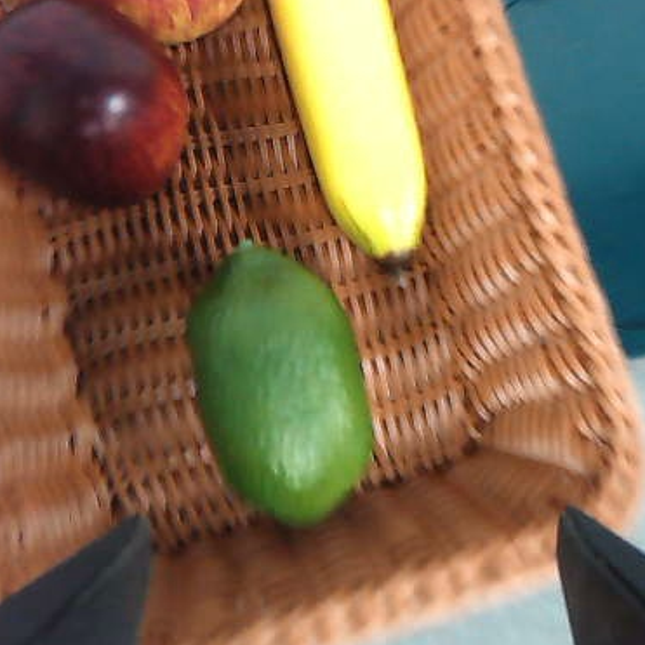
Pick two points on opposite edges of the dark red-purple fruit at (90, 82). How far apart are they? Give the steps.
Real size ~ 5.4 cm
Edge pixels: (33, 178), (127, 22)
Size in pixels = sqrt((127 - 33)**2 + (178 - 22)**2) = 182 px
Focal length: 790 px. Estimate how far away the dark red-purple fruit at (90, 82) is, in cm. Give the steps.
Depth = focal length * real size / size in pixels = 790 * 5.4 / 182 = 23.4 cm
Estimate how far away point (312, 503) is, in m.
0.229
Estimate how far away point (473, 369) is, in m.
0.284
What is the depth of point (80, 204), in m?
0.253
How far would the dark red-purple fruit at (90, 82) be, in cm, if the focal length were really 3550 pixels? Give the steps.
Depth = focal length * real size / size in pixels = 3550 * 5.4 / 182 = 105.3 cm
